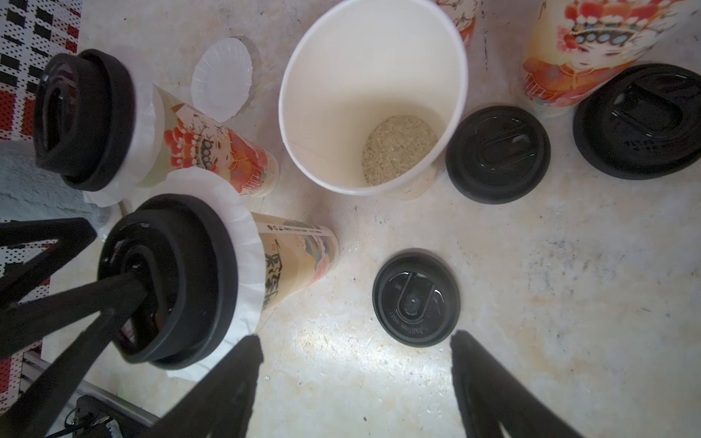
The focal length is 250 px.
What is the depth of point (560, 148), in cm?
22.9
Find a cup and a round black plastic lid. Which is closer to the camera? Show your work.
Cup: at (378, 61), depth ≈ 14.8 cm
Round black plastic lid: at (414, 288), depth ≈ 24.8 cm
Comparison: 14.8 < 24.8
Closer: cup
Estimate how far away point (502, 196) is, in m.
0.23
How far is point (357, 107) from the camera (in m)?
0.18
